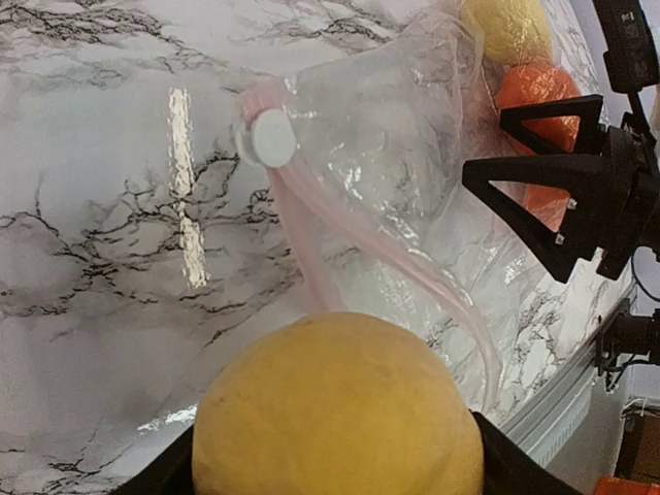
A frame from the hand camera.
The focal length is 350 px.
> I'd like the distance from the camera to the point at (x=81, y=65). Report lengths in m.
The camera is 0.112 m from the point at (x=81, y=65).
> I'd like the distance from the camera to the point at (x=582, y=251). Report lengths in m.
The camera is 0.137 m from the point at (x=582, y=251).
> I'd like the distance from the camera to the point at (x=585, y=45). Report lengths in m.
The camera is 0.483 m from the point at (x=585, y=45).
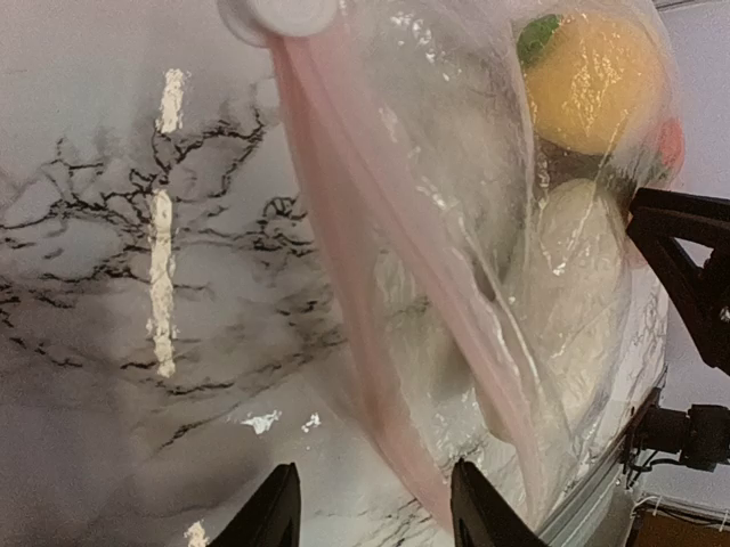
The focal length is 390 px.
> I'd like the distance from the camera to the point at (x=63, y=271). Report lengths in m.
The camera is 0.067 m from the point at (x=63, y=271).
> I'd like the distance from the camera to the point at (x=211, y=21). Report lengths in m.
The camera is 0.085 m from the point at (x=211, y=21).
> I'd like the distance from the camera to the point at (x=154, y=33). Report lengths in m.
The camera is 0.075 m from the point at (x=154, y=33).
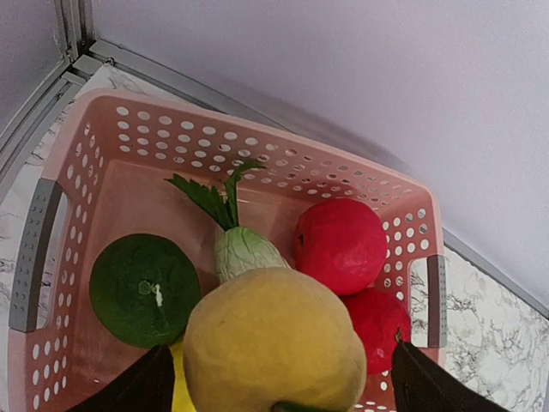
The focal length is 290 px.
> I'd like the distance from the camera to the point at (x=99, y=282). Report lengths in m.
The camera is 0.143 m from the point at (x=99, y=282).
> I'd like the distance from the camera to the point at (x=123, y=80). Report lengths in m.
The camera is 0.238 m from the point at (x=123, y=80).
> I'd like the distance from the camera to the point at (x=440, y=286). Report lengths in m.
The camera is 0.213 m from the point at (x=440, y=286).
